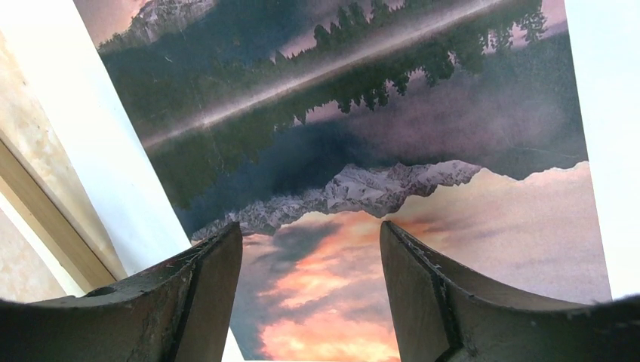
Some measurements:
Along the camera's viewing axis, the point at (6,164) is 252 mm out.
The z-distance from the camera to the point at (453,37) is 117 mm.
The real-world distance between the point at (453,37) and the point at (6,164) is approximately 325 mm.
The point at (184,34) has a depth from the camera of 157 mm.
